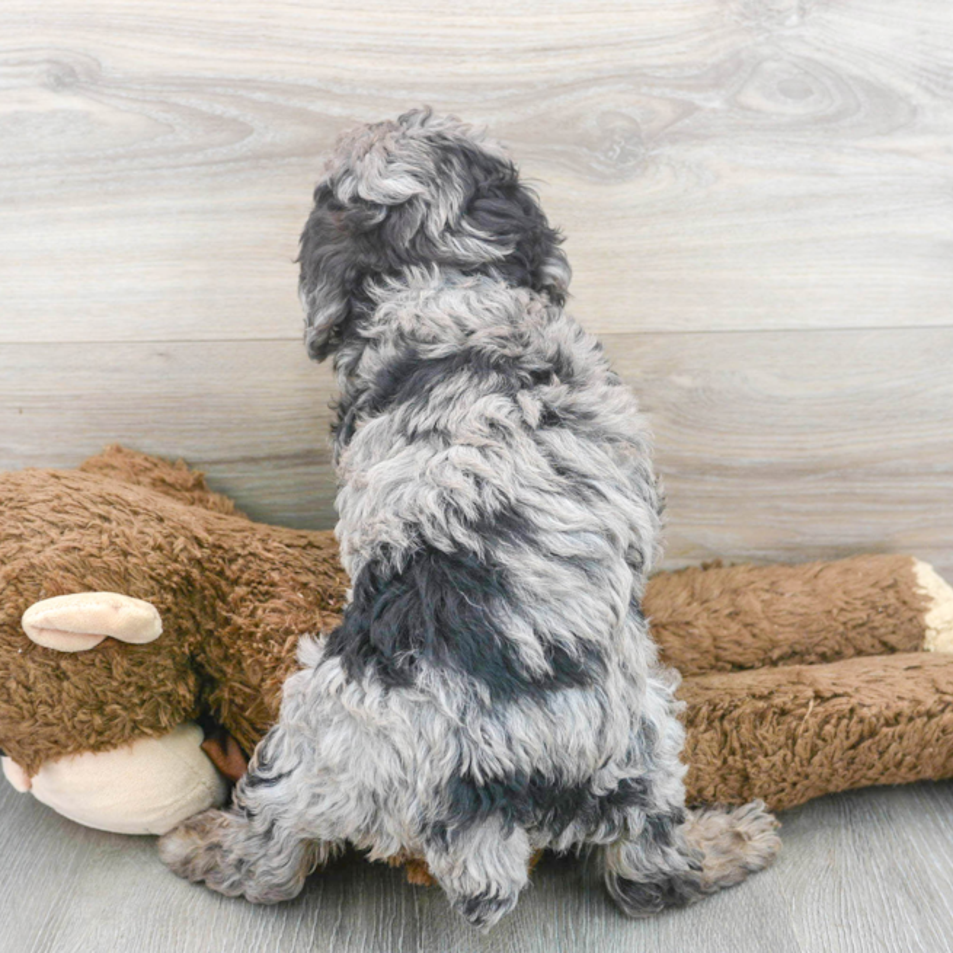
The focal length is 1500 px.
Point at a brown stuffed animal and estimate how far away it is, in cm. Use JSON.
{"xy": [227, 613], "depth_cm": 68.9}
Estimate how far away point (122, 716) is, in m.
0.668
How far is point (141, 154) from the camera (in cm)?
75.7
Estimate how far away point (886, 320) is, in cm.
78.9
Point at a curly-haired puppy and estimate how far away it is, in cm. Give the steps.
Pixel: (470, 565)
Edges: (435, 117), (499, 914)
Span in the image = √((499 − 435)² + (914 − 117)²) = 800 px
True span ≈ 33.0 cm
Depth = focal length × true span / span in the image = 1500 × 33.0 / 800 = 61.9 cm
